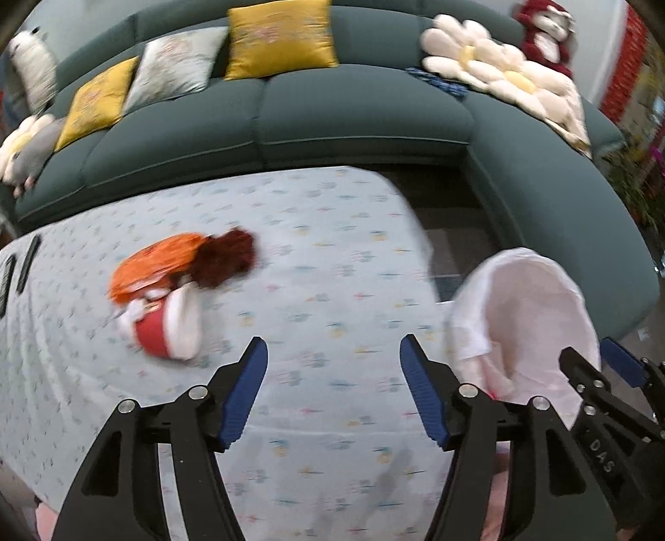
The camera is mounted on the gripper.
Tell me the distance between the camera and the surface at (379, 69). Roughly 81.6 centimetres.
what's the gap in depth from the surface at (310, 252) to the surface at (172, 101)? About 37.6 centimetres.
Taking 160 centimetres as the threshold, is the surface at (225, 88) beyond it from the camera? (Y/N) N
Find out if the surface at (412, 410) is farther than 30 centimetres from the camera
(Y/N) N
